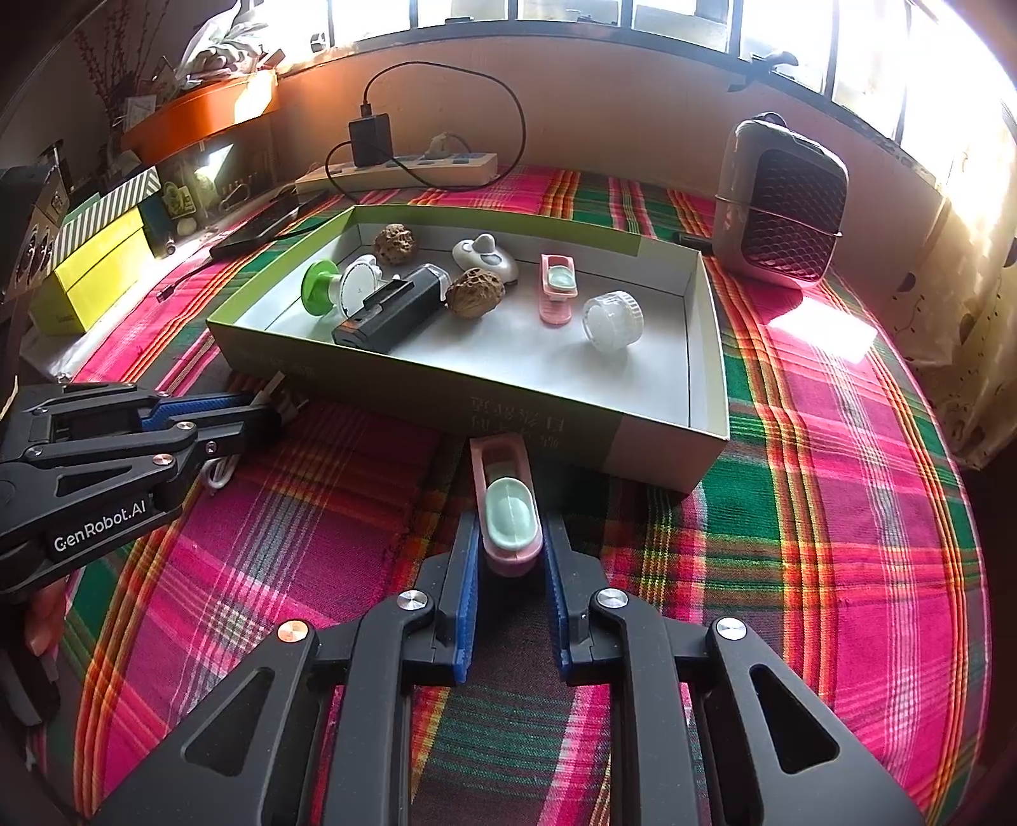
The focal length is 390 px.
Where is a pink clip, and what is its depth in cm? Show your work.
Position in the image: (506, 503)
Edges: (478, 510), (535, 501)
Span in the image = sqrt((535 - 478)^2 + (510 - 501)^2) = 58 px
True span: about 1.7 cm
Depth = focal length * true span / span in the image = 390 * 1.7 / 58 = 11.4 cm
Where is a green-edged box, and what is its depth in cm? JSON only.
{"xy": [485, 388], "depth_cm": 12.7}
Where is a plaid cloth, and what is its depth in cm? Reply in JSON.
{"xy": [827, 528], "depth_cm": 12.4}
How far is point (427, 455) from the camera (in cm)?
14.9
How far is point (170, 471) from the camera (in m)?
0.083
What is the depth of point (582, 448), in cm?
13.6
